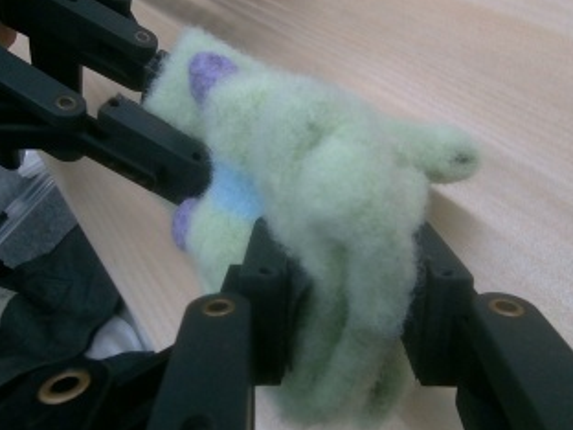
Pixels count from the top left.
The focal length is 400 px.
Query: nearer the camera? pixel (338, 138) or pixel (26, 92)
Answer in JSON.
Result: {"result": "pixel (338, 138)"}
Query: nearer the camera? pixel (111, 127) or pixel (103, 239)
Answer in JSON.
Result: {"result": "pixel (111, 127)"}
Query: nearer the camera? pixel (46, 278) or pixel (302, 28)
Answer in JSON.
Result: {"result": "pixel (302, 28)"}
